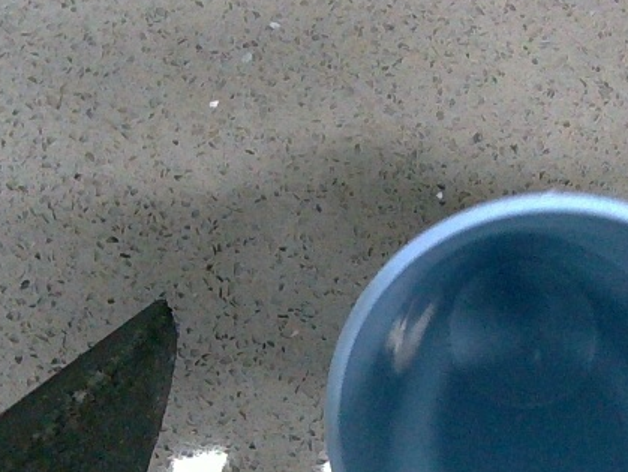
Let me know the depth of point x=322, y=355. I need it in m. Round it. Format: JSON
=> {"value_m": 0.20}
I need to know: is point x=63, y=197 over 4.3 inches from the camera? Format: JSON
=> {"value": true}
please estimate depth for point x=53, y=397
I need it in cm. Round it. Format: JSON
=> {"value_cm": 8}
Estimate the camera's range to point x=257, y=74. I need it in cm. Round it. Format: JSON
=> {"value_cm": 21}
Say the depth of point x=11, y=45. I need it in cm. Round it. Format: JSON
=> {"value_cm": 21}
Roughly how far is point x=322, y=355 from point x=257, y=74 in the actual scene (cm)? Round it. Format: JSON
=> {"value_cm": 10}
